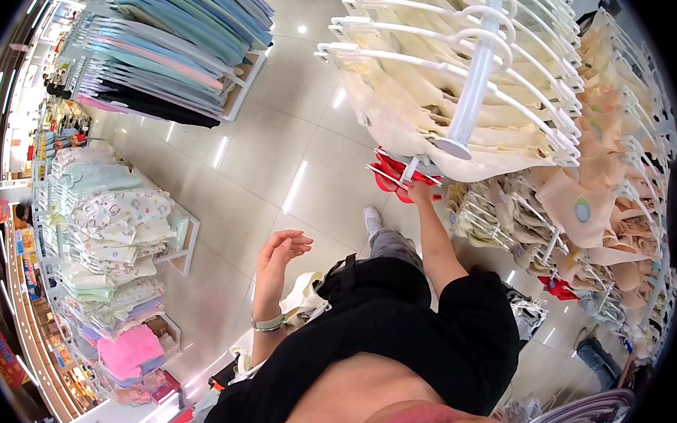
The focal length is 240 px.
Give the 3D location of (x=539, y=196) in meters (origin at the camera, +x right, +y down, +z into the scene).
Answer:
(0.398, -0.030, 0.337)

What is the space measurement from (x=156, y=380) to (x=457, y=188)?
2.949m

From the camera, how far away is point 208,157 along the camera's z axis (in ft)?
5.355

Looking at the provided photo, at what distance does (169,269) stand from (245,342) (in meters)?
1.796

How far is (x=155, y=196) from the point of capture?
3.664 feet

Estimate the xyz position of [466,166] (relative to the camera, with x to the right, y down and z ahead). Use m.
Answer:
(0.162, -0.056, 0.263)

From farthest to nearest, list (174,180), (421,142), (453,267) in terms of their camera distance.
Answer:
(174,180) → (453,267) → (421,142)

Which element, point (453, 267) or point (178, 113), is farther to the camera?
point (178, 113)

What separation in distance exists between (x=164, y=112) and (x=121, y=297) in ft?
3.529

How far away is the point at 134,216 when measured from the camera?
3.066ft

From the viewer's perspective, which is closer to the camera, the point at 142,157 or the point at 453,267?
the point at 453,267

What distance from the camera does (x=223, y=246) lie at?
160.8 cm

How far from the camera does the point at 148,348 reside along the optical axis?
1259 mm

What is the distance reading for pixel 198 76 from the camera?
0.850 meters

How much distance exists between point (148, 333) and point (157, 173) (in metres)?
1.476

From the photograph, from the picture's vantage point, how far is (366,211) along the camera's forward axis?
1.378 metres

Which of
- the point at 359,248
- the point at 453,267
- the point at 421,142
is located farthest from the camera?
the point at 359,248

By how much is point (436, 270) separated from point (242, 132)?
1504mm

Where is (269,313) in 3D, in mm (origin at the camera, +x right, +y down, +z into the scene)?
(-113, 169, 351)

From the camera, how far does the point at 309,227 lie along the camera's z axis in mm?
1508

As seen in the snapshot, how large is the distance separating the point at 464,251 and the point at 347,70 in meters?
1.338

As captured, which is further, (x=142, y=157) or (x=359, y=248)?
(x=142, y=157)

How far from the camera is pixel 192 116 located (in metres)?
0.982
